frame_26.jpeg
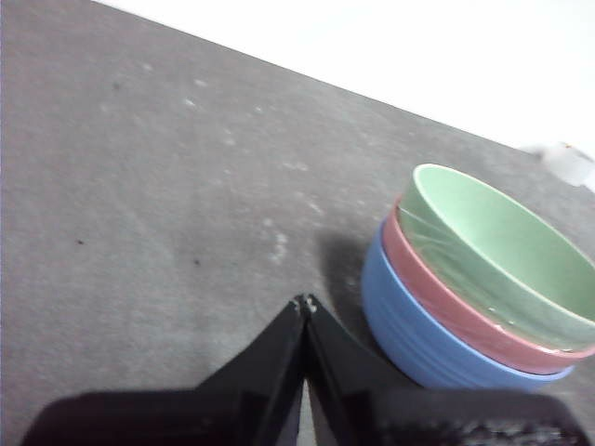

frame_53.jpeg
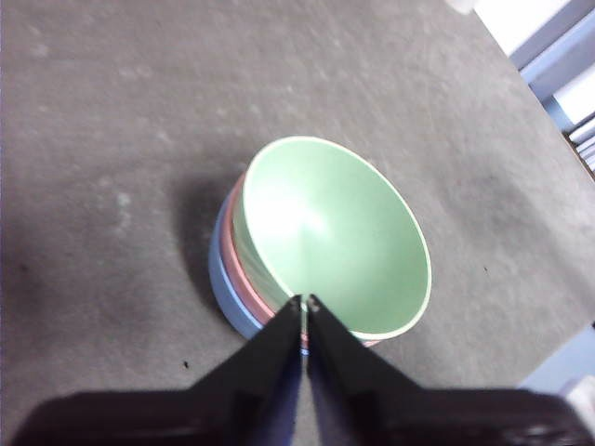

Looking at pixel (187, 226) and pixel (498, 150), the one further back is pixel (498, 150).
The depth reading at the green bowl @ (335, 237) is 36.5 centimetres.
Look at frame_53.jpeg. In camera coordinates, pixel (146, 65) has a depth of 41.4 centimetres.
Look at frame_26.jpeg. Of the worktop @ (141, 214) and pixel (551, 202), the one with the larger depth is pixel (551, 202).
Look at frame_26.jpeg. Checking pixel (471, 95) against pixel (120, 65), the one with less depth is pixel (120, 65).
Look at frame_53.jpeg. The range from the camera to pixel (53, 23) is 38.4 centimetres.
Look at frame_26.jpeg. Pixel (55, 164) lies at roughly 31.3 centimetres from the camera.
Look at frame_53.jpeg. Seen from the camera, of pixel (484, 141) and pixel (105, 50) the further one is pixel (484, 141).
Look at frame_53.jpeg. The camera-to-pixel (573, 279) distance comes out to 62.9 centimetres.
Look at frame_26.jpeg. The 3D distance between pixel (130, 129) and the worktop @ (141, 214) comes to 12.2 centimetres.
